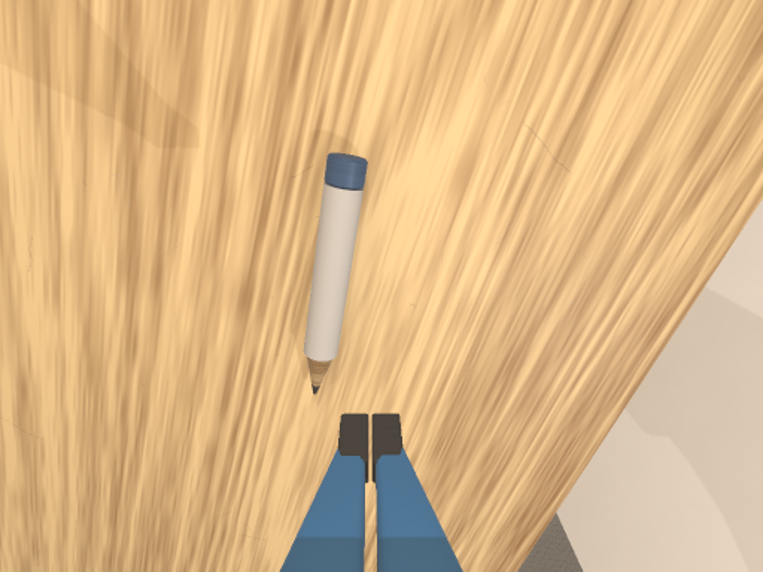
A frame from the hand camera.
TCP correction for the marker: Left 1.6 cm, up 1.6 cm
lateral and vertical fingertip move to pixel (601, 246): Right 11.3 cm, up 1.6 cm
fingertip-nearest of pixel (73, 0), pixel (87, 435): Pixel (73, 0)
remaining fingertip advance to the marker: 8.7 cm
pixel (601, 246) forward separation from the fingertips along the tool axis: 10.5 cm
